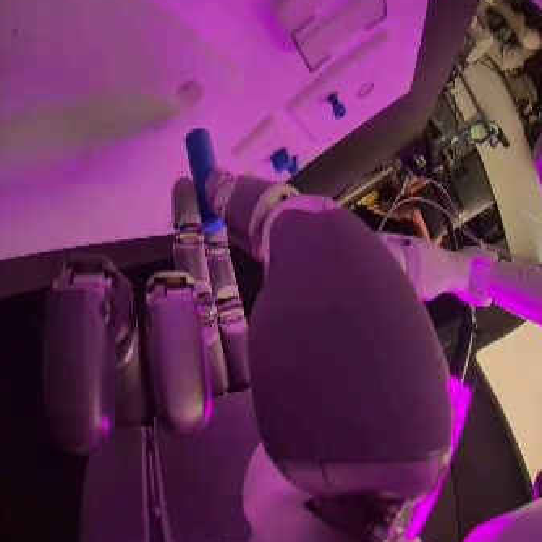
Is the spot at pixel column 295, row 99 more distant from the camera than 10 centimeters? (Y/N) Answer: Y
